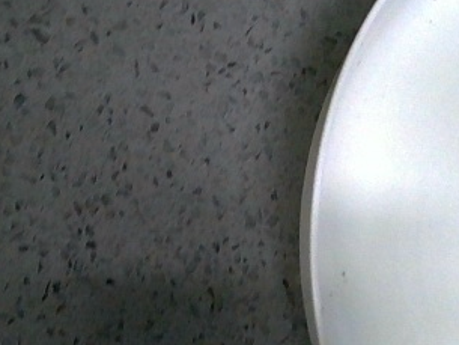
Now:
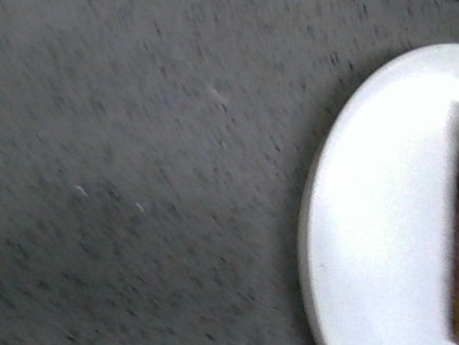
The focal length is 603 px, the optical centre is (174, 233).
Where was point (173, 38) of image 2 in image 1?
out of view
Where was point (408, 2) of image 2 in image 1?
out of view
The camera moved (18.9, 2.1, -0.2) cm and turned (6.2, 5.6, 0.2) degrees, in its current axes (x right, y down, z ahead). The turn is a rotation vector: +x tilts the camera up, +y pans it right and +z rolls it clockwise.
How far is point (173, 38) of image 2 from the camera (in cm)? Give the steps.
In image 1: out of view, so can't triangulate
Estimated depth ≈ 23.2 cm
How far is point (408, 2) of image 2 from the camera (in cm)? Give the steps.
In image 1: out of view, so can't triangulate
Estimated depth ≈ 28.1 cm
